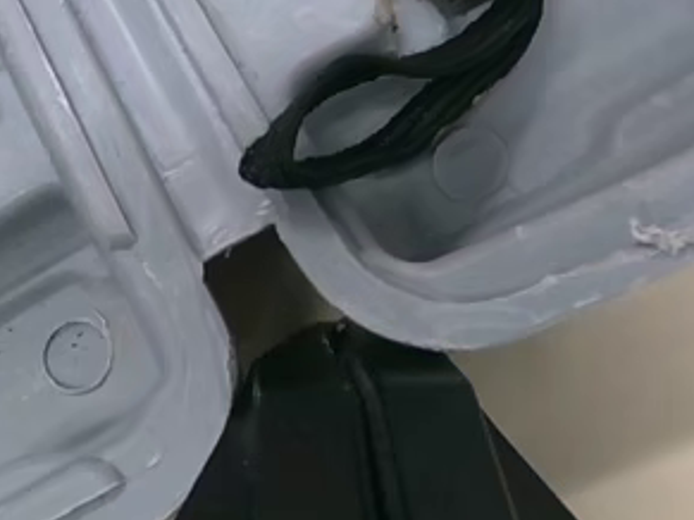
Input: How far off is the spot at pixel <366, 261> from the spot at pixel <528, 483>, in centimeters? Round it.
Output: 2cm
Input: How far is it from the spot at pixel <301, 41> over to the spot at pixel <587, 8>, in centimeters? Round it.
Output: 3cm
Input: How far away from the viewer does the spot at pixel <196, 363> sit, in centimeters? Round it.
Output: 8cm
